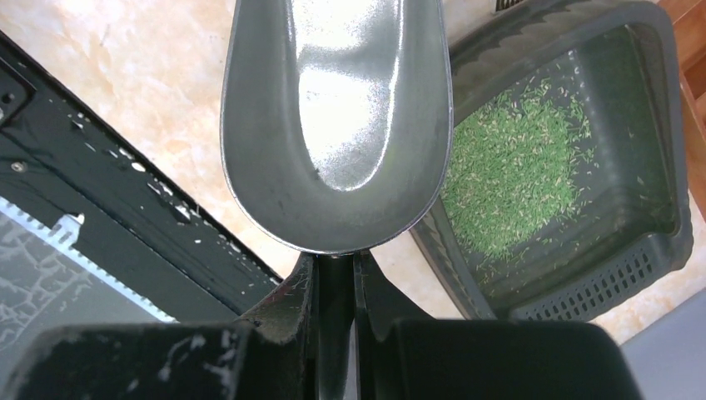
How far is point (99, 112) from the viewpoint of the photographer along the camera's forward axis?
329mm

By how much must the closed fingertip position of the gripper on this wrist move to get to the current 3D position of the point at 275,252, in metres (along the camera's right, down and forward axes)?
(-0.083, 0.036, 0.258)

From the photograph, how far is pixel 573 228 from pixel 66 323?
1.986 ft

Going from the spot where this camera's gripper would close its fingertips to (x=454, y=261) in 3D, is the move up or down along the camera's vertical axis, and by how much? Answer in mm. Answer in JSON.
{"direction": "down", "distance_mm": 34}

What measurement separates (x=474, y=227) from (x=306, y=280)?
361mm

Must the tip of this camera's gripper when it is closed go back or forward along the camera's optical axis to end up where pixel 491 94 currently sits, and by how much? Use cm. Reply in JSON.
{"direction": "forward", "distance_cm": 10.9}

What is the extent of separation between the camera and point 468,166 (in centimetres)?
39.6

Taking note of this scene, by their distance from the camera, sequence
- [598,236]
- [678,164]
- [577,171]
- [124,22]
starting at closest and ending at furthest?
[124,22] < [678,164] < [577,171] < [598,236]

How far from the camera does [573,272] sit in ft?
1.534

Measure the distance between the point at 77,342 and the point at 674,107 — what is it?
0.407m

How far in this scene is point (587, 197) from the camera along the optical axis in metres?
0.440

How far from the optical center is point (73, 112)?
0.325 meters

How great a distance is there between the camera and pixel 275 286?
420 millimetres

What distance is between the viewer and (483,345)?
0.032 m

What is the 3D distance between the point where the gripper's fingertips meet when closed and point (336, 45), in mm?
87

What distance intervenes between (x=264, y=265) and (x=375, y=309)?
1.151 ft

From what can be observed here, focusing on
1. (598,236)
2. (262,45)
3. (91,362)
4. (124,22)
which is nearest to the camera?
(91,362)

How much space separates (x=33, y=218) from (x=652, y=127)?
603 millimetres

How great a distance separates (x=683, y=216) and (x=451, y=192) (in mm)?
227

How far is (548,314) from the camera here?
0.407 m

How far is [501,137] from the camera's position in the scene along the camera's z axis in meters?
0.389

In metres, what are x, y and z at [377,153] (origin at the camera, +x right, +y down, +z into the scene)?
(0.010, -0.021, 0.154)

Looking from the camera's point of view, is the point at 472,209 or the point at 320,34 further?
the point at 472,209

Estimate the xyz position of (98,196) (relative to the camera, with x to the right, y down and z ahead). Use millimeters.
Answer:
(-252, -6, 353)

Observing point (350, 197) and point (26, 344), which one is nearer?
point (350, 197)

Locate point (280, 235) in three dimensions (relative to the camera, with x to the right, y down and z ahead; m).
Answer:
(-0.026, 0.012, 0.128)

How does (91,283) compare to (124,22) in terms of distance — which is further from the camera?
(91,283)
